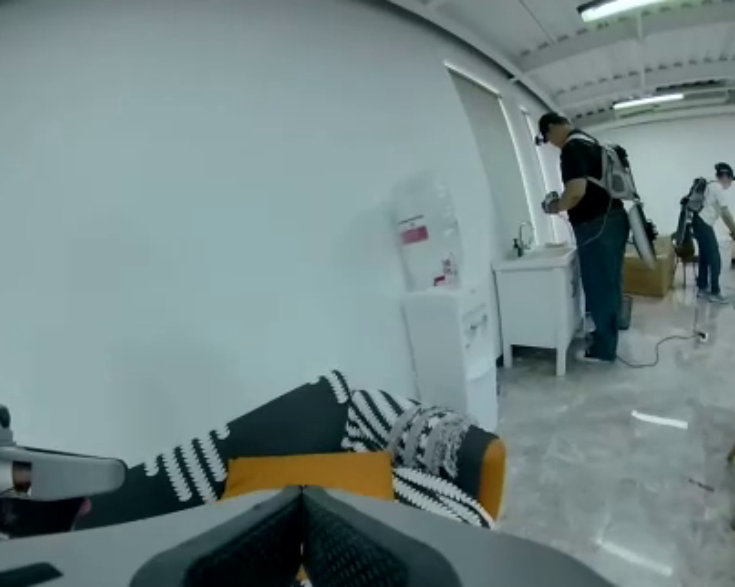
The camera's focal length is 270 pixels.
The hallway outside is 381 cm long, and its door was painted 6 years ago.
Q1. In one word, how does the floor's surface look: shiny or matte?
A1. Shiny

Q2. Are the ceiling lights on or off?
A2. The ceiling lights are on.

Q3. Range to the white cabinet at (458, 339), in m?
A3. 1.17

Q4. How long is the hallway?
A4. The hallway is 381 cm long.

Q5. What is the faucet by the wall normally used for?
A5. It is used for running water, such as for washing hands.

